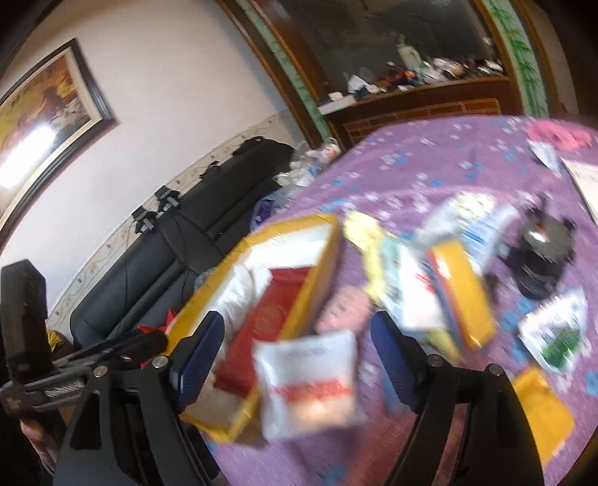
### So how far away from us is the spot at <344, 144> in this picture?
145.8 cm

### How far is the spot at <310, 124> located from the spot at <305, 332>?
177.5 cm

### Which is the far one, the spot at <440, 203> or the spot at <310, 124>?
the spot at <310, 124>

